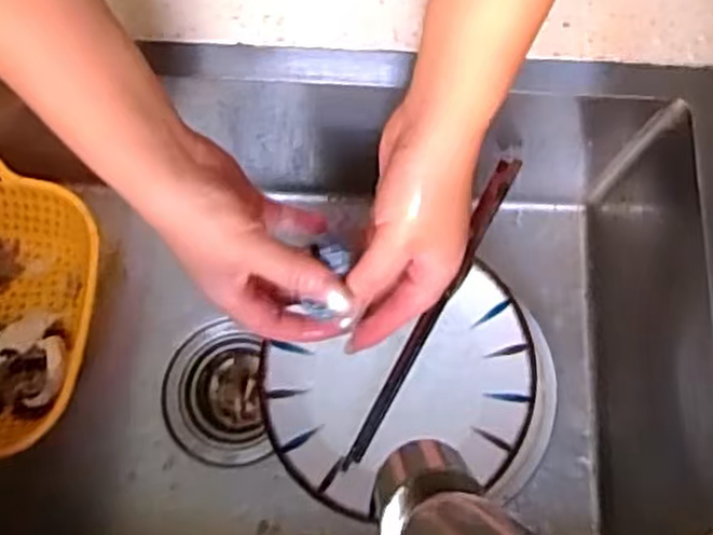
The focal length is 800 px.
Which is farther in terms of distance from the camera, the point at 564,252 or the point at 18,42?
the point at 564,252

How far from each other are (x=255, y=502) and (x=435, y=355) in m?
0.174

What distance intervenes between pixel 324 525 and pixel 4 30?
0.425 meters

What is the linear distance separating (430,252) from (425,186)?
0.144 ft

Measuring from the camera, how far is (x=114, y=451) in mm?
672

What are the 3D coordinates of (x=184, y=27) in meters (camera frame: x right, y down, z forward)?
(-0.108, -0.153, 0.499)

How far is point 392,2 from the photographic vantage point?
49.7 cm

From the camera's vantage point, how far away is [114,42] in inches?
16.17

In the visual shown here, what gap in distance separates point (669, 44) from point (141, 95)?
0.327 m

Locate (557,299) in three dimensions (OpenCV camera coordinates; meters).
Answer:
(0.167, 0.023, 0.665)

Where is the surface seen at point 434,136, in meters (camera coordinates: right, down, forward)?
(0.042, -0.072, 0.423)

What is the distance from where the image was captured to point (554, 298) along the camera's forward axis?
665 millimetres

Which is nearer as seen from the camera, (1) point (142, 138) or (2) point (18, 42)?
(2) point (18, 42)

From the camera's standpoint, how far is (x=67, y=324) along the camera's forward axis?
0.667 metres

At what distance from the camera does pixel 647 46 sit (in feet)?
1.619

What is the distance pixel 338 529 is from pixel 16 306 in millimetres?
305

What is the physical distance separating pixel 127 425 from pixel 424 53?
0.402 meters

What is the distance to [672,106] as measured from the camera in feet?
1.607

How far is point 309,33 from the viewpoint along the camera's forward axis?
0.497 m

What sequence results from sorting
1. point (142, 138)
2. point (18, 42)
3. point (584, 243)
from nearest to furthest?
point (18, 42)
point (142, 138)
point (584, 243)

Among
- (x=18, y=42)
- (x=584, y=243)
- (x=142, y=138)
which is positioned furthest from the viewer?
(x=584, y=243)

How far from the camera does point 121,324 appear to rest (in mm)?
683
